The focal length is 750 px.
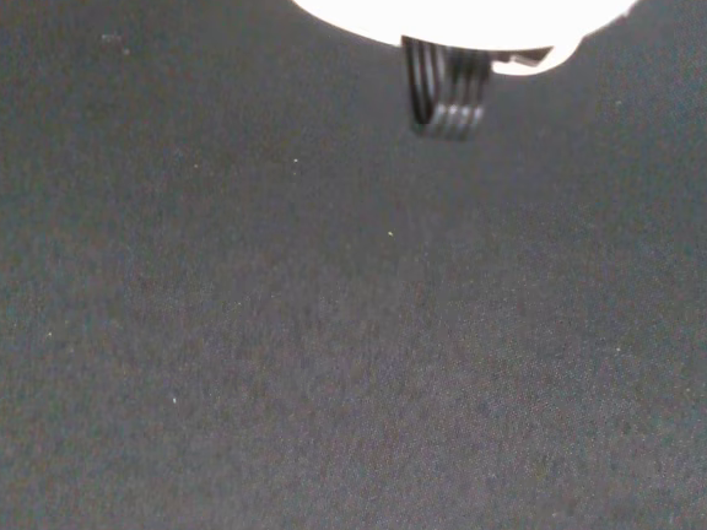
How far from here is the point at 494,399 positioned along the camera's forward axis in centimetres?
23.1

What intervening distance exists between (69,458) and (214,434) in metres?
0.05

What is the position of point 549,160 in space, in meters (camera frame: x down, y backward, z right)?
(-0.031, -0.222, 0.058)

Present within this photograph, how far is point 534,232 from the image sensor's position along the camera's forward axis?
0.22 metres

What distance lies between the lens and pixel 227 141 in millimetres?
226

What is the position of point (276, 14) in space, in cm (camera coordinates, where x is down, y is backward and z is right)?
(-7.4, -22.1, -2.2)

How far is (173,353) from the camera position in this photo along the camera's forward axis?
23.4 cm

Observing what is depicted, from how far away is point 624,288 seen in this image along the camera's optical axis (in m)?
0.23

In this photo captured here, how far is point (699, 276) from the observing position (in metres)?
0.22

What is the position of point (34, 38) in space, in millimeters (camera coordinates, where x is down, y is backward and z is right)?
(-67, -225, -94)

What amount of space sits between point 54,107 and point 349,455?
0.14m

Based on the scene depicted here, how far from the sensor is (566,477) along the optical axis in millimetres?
232

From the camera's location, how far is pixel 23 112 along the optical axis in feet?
0.75

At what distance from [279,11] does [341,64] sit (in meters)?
0.02

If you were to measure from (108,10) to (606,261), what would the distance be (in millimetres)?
165

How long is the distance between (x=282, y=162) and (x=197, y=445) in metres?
0.09

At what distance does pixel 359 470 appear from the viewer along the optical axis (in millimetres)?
236

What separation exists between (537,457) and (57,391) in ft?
0.49
